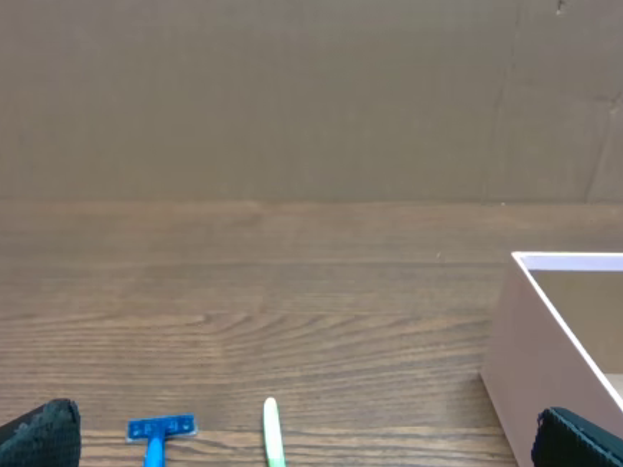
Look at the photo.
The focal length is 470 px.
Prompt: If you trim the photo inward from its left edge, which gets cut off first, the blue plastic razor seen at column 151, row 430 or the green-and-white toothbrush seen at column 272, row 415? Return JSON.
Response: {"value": "the blue plastic razor"}

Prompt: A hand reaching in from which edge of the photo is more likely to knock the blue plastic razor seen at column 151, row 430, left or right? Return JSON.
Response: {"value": "left"}

